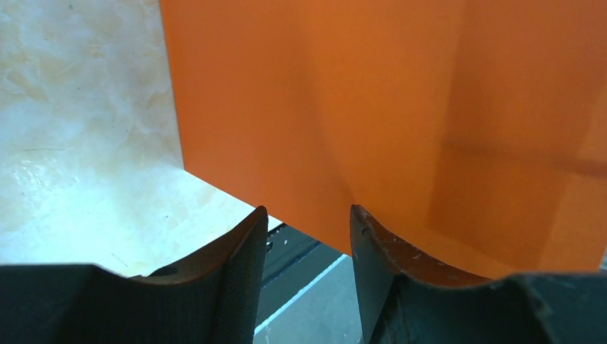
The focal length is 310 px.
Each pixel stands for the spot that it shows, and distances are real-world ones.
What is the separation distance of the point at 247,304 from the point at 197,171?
0.600ft

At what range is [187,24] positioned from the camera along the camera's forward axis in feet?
0.689

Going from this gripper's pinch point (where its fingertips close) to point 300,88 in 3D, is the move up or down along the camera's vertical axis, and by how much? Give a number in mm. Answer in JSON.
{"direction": "up", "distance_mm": 61}

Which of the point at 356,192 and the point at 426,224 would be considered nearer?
the point at 426,224

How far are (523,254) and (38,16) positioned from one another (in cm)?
27.5

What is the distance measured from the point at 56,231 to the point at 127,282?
238 millimetres

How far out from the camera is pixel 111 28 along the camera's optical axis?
21.0cm

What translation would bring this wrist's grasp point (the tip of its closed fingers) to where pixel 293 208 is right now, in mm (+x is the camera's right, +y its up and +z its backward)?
(-9, -2, -33)

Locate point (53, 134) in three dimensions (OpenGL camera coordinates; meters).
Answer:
(-0.169, 0.025, -0.202)

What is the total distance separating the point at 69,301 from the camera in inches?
1.22

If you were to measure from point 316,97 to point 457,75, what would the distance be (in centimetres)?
6.4

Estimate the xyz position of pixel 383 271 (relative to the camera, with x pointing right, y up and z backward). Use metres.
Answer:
(0.020, -0.026, -0.081)

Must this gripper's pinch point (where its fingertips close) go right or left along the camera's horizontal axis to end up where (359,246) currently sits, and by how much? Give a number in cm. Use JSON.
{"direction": "right", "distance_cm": 1.9}

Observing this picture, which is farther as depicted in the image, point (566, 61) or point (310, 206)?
point (310, 206)

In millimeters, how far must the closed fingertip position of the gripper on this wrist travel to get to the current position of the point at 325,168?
24

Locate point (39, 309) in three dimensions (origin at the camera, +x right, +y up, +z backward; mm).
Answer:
(-27, -14, -30)

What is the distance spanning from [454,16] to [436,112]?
32 mm

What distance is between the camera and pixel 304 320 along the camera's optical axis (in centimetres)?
47.2

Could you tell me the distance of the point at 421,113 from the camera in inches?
4.53

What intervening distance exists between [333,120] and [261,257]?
0.069 metres

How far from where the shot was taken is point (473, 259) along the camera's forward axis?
0.116 m

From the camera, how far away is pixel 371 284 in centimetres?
9.5

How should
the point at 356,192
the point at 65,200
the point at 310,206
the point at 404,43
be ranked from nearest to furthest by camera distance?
1. the point at 404,43
2. the point at 356,192
3. the point at 310,206
4. the point at 65,200

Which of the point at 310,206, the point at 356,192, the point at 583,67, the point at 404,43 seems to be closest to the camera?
the point at 583,67

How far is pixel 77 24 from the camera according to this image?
0.647ft

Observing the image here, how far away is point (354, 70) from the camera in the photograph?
13.0 centimetres

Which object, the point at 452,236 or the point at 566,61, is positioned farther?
the point at 452,236
